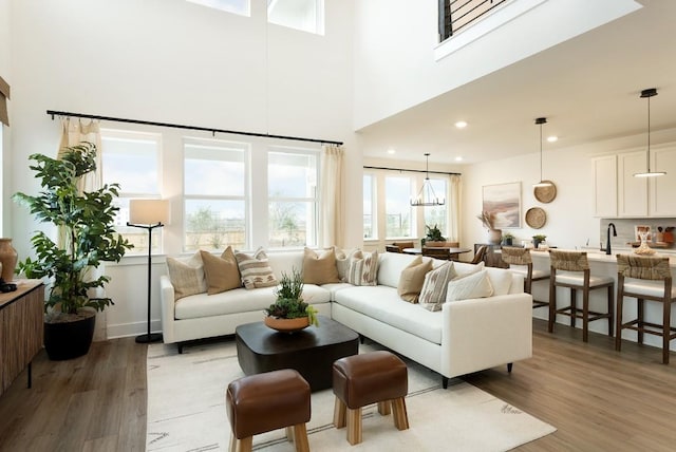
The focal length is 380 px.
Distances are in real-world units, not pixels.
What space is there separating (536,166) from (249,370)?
707 centimetres

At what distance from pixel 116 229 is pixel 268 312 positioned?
8.39 ft

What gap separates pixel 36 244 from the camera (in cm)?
348

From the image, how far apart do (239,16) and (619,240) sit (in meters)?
6.87

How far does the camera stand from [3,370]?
2326 mm

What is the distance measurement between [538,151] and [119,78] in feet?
23.7

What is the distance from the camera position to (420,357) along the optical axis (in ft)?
9.95

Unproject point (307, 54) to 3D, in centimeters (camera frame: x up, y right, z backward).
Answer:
(250, -44, -548)

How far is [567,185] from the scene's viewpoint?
276 inches

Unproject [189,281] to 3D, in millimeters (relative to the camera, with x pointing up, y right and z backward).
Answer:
(-603, -1615, -4094)

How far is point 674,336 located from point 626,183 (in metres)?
3.27

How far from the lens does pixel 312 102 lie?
5520mm

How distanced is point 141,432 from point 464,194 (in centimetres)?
853

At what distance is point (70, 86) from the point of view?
4137mm

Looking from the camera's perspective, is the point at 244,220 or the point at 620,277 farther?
the point at 244,220

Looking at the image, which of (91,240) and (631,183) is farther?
(631,183)

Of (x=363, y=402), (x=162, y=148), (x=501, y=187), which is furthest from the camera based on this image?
(x=501, y=187)

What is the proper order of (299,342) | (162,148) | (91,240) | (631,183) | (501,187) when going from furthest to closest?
(501,187) → (631,183) → (162,148) → (91,240) → (299,342)

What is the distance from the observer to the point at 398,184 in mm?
8609

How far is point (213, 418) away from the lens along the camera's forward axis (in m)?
2.46

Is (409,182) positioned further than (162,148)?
Yes

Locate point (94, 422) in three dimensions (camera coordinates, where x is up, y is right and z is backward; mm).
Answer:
(-1258, -1554, -2402)

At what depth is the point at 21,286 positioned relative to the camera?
2.82m
